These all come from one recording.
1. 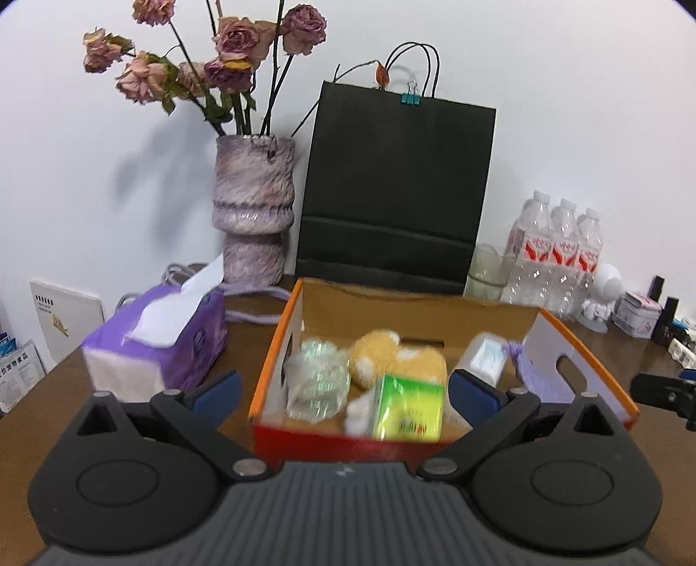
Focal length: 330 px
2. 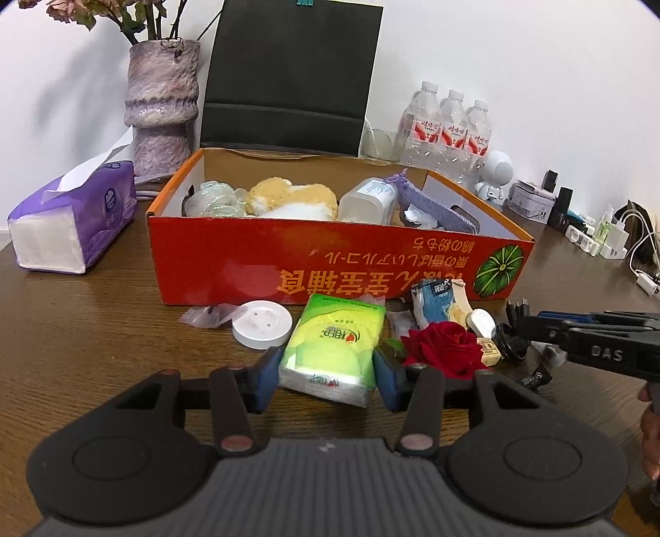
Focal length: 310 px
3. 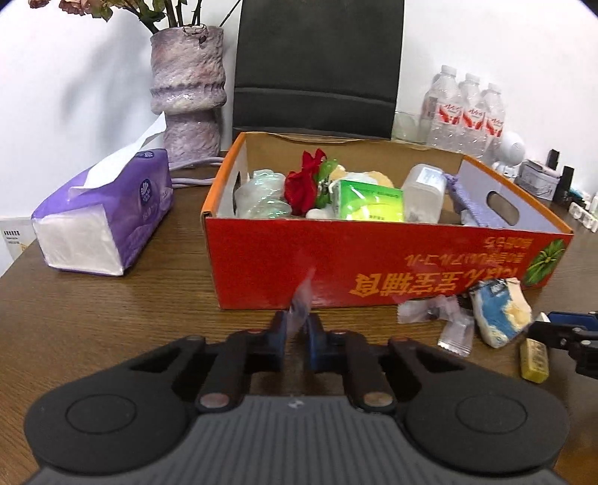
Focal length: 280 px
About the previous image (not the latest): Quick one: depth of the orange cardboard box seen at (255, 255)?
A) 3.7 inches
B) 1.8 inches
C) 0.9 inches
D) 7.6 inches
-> D
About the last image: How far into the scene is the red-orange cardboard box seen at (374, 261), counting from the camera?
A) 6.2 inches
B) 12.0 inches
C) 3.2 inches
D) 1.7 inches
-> A
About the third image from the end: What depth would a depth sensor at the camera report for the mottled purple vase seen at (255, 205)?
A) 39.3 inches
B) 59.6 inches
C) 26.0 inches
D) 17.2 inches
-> D
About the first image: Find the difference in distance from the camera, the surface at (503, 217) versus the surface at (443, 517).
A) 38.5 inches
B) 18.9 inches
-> B
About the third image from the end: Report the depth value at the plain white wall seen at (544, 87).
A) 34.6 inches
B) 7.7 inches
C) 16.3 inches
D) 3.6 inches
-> C
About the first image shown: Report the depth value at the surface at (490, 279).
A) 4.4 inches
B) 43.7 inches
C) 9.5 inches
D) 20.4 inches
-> D
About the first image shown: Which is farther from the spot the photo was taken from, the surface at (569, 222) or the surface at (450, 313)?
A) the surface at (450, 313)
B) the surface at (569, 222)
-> B
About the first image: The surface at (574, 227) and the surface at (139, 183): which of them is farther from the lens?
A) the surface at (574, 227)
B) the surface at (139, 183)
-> B
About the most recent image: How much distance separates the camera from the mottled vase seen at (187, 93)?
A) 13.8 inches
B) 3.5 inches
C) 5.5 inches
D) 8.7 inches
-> A
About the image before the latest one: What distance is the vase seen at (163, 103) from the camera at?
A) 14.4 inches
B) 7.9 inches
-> A
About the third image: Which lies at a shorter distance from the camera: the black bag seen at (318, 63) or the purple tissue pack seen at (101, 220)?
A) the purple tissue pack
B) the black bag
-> A
